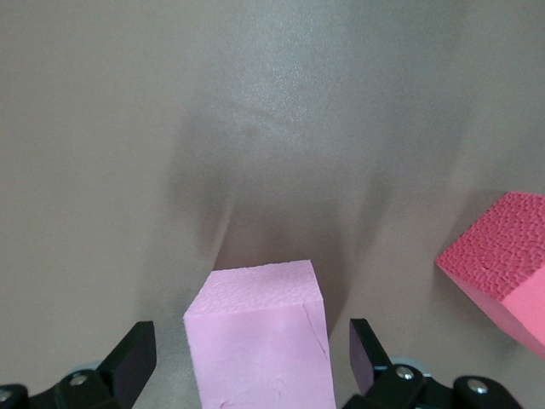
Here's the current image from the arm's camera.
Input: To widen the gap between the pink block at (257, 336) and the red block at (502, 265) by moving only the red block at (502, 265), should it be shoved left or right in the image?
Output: right
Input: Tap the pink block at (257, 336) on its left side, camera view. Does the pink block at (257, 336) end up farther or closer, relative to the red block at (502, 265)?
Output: closer
